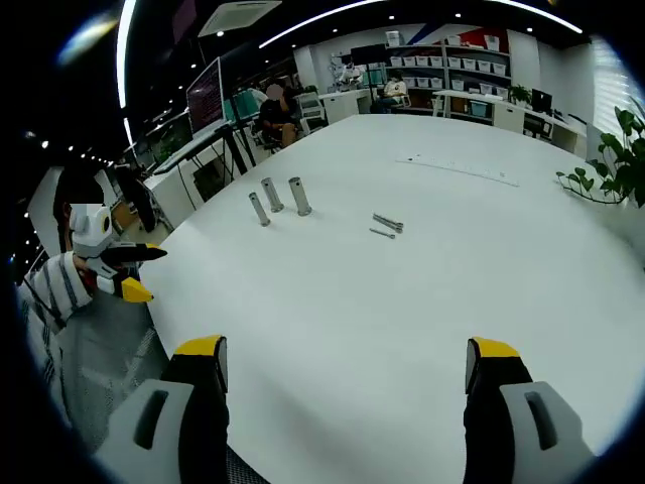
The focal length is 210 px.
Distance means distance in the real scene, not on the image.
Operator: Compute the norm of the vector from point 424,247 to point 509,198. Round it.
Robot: 20 cm.
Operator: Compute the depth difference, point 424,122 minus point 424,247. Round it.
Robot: 39 cm.
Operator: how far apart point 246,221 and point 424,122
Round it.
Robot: 69 cm.
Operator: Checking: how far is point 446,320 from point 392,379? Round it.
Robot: 8 cm.
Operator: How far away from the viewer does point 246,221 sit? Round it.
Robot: 40 cm.
